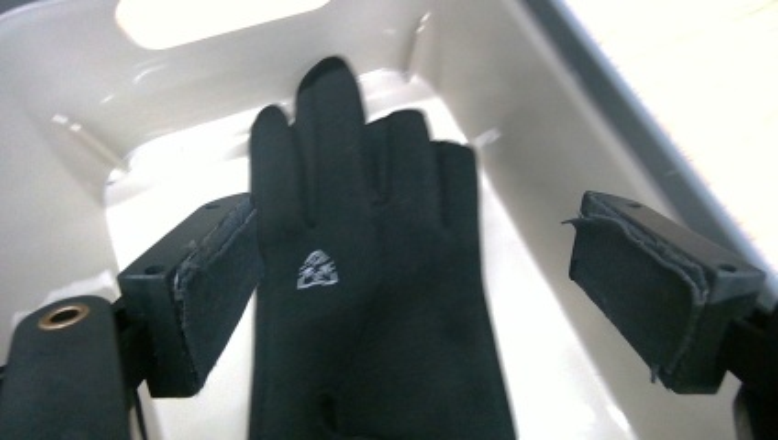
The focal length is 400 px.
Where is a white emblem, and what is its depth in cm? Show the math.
Location: (316, 270)
Opposite edges: (299, 271), (335, 265)
Apparent size = sqrt((335 - 299)^2 + (271 - 265)^2) = 36 px
Actual size: about 1.6 cm
Distance from the camera = focal length * actual size / apparent size = 400 * 1.6 / 36 = 17.8 cm
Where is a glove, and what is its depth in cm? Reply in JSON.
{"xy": [377, 365], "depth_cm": 16.4}
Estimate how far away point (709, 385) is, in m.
0.069
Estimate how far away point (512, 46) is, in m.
0.156
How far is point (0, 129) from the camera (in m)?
0.141
